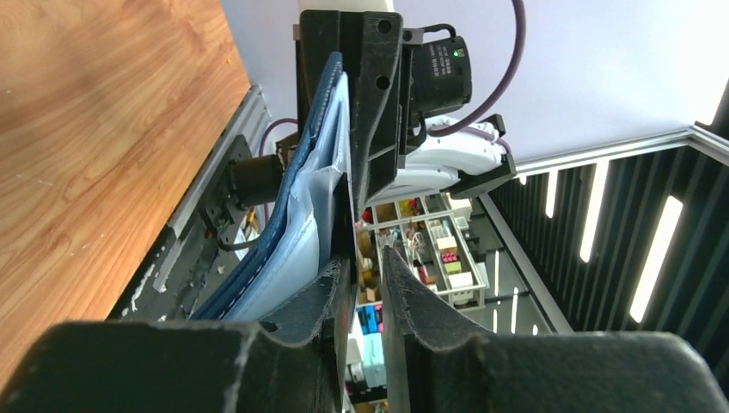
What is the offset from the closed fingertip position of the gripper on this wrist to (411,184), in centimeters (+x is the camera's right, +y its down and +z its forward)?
(6.2, -5.6, 41.5)

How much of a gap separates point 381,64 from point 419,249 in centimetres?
476.7

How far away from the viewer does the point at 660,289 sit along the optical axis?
9.357 feet

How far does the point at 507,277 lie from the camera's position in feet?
15.703

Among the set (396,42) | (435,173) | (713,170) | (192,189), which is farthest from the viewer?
(713,170)

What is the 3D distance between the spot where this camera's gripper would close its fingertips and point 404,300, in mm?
60

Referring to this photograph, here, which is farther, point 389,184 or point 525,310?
point 525,310

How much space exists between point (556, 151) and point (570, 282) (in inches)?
150.74

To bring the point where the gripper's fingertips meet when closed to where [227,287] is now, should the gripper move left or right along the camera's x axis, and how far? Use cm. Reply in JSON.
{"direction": "left", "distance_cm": 3.2}

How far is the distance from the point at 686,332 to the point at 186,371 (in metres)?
3.684

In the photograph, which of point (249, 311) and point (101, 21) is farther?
point (101, 21)

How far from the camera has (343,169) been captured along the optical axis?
121mm

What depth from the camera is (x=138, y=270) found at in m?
0.287

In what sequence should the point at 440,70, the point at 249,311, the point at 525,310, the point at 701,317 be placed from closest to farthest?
the point at 249,311, the point at 440,70, the point at 701,317, the point at 525,310

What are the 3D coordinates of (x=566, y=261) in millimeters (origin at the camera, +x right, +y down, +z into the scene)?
(2162, 574, 4101)

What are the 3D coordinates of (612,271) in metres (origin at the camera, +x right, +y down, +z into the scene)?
(2.234, 0.566, 3.410)

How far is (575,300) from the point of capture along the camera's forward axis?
160.16 inches

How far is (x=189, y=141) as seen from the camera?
0.405 metres

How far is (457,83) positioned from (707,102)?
0.863 meters

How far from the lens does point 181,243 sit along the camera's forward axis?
1.156 feet

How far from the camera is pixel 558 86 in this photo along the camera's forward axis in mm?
754

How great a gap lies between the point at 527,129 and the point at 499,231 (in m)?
4.524

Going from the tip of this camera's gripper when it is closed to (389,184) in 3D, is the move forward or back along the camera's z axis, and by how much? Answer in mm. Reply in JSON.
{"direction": "forward", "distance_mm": 89}

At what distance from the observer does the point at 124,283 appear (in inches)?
10.53

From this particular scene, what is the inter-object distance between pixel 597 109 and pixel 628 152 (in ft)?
0.503

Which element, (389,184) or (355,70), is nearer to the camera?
(355,70)

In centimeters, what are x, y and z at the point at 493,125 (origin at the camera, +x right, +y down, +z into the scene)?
(17.7, -12.3, 53.7)
